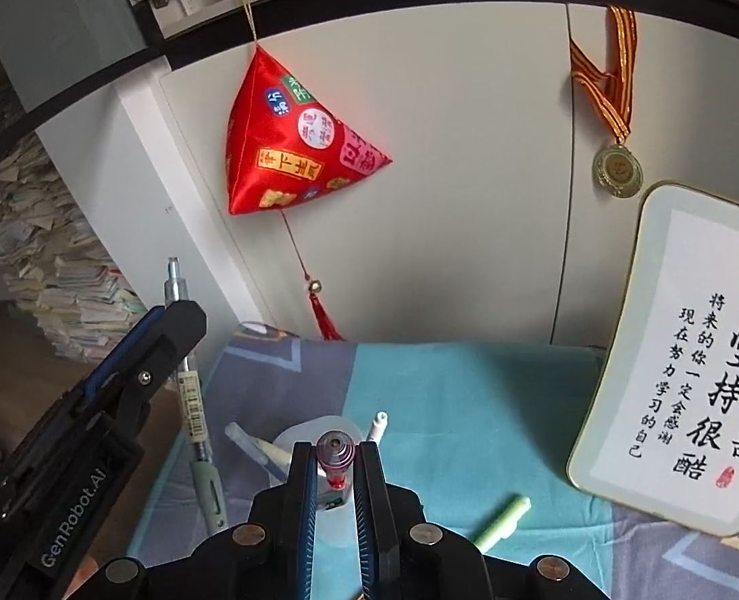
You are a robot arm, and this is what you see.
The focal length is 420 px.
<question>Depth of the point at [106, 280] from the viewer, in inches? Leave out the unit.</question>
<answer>36.4</answer>
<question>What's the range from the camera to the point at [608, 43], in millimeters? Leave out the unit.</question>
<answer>332</answer>
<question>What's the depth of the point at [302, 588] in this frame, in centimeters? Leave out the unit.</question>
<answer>6.7</answer>
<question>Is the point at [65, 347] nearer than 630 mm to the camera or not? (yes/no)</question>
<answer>No.</answer>
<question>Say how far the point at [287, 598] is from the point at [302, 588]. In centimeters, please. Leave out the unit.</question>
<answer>0.6</answer>
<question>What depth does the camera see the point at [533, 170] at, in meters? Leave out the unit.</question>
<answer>0.471</answer>
